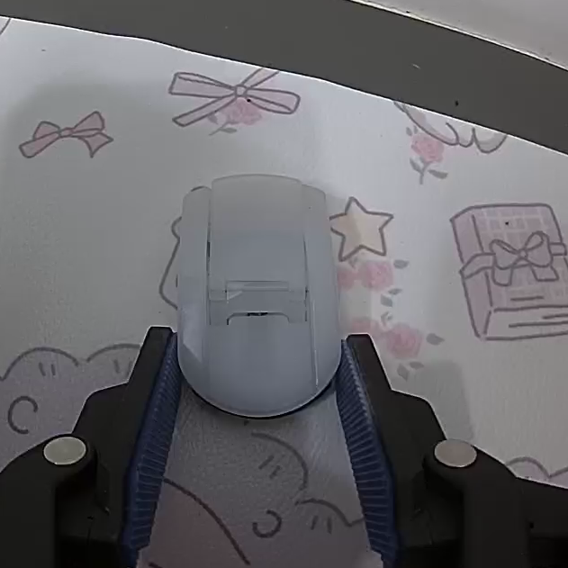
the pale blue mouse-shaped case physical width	3.8 centimeters
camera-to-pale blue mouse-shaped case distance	12.6 centimeters
